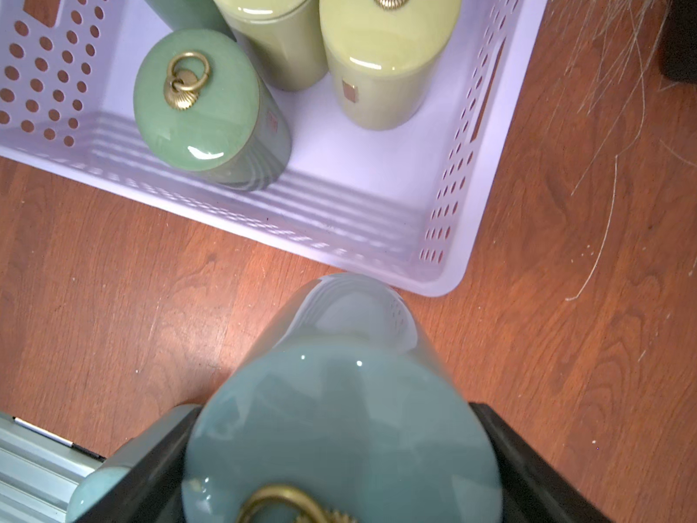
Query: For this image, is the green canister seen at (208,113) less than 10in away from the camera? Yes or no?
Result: Yes
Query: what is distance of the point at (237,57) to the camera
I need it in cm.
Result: 17.0cm
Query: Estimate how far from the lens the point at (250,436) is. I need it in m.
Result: 0.061m
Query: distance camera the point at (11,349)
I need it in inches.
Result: 10.7in
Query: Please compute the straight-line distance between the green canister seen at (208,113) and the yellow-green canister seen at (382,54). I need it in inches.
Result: 4.1in
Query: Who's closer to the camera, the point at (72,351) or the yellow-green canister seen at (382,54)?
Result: The yellow-green canister seen at (382,54)
